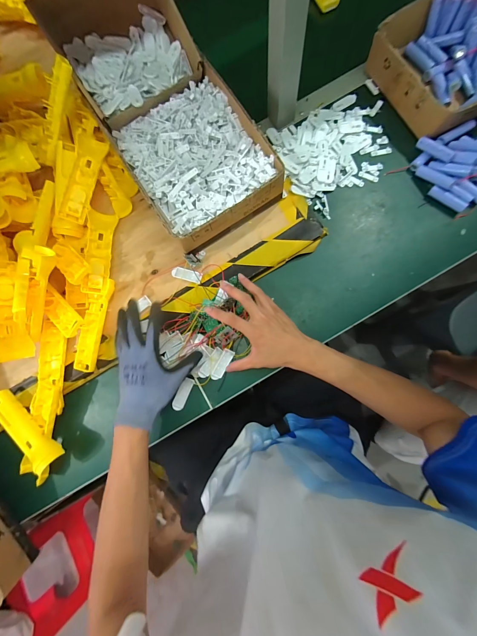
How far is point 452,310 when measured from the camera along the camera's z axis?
701 millimetres

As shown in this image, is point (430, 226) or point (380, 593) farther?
point (430, 226)

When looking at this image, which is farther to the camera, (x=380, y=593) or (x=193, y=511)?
(x=193, y=511)

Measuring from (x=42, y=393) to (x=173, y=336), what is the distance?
24.2cm

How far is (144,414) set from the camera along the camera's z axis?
15.30 inches

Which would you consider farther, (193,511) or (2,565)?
(193,511)

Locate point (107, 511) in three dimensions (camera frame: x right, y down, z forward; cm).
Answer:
(-17.8, 26.4, 36.1)

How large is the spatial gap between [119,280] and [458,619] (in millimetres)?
552

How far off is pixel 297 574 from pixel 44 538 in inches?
41.87

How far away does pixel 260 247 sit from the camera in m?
0.475

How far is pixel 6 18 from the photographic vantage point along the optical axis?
60.9 centimetres

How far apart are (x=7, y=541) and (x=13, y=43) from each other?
1018 mm

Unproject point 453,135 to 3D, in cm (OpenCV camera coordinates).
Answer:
(38.9, -33.0, 48.0)

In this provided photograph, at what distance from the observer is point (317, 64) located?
0.643 metres

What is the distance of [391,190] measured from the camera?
48.3cm

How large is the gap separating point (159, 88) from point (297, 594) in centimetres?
70.7

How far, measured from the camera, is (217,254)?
0.481m

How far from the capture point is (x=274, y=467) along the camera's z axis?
38.7cm

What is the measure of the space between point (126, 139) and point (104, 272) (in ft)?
0.785

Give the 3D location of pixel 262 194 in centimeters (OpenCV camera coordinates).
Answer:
(3.8, -20.0, 43.1)

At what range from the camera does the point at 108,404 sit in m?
0.486

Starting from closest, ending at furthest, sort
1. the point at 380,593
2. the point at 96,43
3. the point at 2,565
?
1. the point at 380,593
2. the point at 2,565
3. the point at 96,43

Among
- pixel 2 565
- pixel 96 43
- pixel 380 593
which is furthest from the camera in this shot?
pixel 96 43
